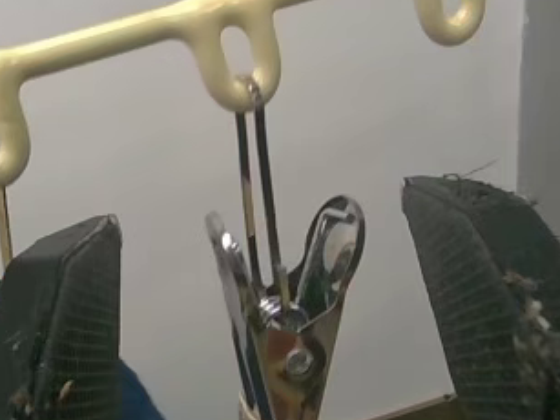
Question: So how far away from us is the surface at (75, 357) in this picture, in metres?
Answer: 0.08 metres

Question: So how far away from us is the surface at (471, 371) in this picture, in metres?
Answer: 0.09 metres

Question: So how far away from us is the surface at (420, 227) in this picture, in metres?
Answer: 0.11 metres

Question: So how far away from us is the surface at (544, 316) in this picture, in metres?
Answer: 0.07 metres

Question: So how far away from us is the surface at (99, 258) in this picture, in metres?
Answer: 0.10 metres

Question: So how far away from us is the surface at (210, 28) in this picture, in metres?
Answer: 0.14 metres

